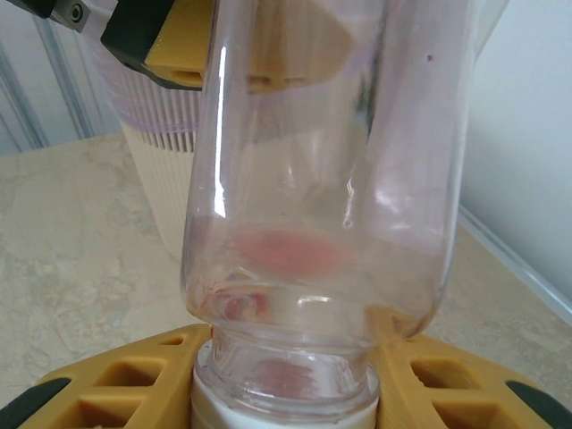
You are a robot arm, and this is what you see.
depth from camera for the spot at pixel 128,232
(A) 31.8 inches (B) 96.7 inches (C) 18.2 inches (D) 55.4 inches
(C) 18.2 inches
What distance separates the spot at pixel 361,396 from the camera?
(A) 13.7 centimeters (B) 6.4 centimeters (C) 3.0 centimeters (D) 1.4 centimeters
(B) 6.4 centimeters
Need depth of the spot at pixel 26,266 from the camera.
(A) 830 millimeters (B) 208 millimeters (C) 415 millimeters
(C) 415 millimeters
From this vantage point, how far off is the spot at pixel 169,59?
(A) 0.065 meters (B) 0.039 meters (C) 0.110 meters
(C) 0.110 meters
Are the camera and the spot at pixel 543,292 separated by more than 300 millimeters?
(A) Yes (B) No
(A) Yes
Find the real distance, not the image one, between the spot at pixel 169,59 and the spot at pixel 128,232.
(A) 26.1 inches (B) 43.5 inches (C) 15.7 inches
(C) 15.7 inches
